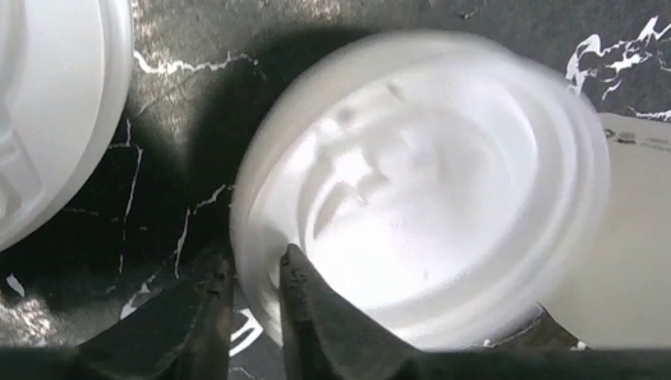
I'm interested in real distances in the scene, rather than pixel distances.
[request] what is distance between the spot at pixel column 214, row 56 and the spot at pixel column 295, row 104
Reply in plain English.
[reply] I'd say 2.3 cm.
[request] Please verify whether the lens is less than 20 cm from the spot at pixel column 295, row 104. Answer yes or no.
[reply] yes
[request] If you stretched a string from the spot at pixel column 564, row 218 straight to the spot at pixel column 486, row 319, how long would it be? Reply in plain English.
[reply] Somewhere around 3.5 cm.
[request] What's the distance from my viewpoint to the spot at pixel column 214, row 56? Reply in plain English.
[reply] Maybe 12.9 cm.
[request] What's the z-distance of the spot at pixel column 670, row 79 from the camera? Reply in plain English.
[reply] The depth is 22.7 cm.
